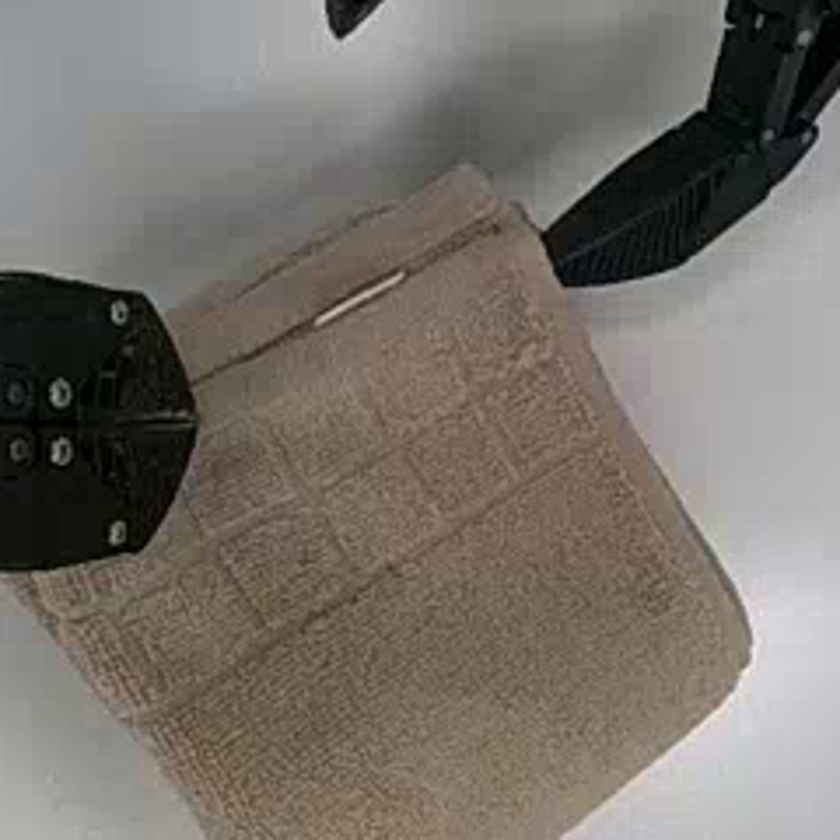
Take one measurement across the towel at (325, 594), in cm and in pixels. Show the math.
Actual span ≈ 17.6 cm
Edge pixels: (113, 712), (631, 427)
Apparent span = √((631 - 113)² + (712 - 427)²) = 591 px
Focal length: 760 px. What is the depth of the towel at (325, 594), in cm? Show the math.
Depth = focal length · actual span / apparent span = 760 · 17.6 / 591 = 22.6 cm
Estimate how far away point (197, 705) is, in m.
0.21
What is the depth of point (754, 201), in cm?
23.6
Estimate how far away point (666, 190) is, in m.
0.23
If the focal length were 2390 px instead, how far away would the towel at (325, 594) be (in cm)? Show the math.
Depth = focal length · actual span / apparent span = 2390 · 17.6 / 591 = 71.2 cm
